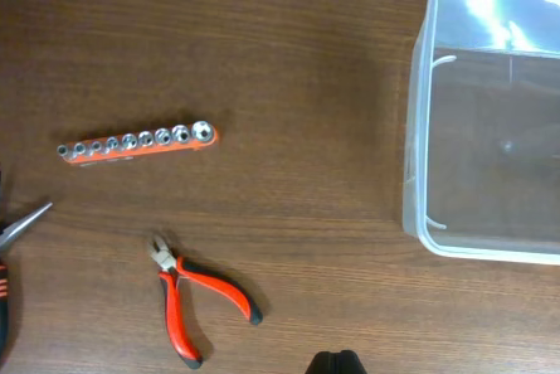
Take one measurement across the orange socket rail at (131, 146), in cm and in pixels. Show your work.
Actual span ≈ 12.2 cm
Edge pixels: (62, 158), (217, 132)
Span in pixels = sqrt((217 - 62)^2 + (158 - 132)^2) = 157 px
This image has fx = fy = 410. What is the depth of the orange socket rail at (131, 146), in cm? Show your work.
Distance from the camera = focal length * actual span / span in pixels = 410 * 12.2 / 157 = 31.9 cm
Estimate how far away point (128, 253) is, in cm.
33.1
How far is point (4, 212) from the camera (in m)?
0.326
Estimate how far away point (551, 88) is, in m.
0.352
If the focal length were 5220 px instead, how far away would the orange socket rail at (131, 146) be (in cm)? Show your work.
Distance from the camera = focal length * actual span / span in pixels = 5220 * 12.2 / 157 = 405.6 cm
